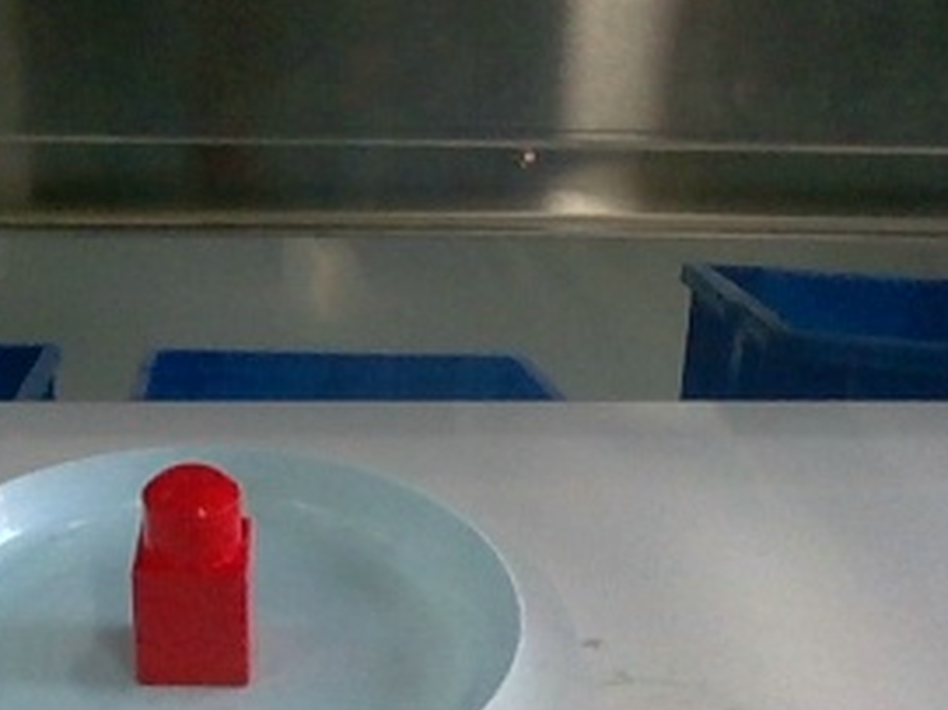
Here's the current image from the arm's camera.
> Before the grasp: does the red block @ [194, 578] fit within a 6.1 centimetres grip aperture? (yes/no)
yes
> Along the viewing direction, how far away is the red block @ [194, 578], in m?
0.371 metres
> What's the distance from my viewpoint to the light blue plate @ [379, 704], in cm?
38.7 centimetres
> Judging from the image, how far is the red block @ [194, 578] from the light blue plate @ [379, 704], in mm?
63 millimetres
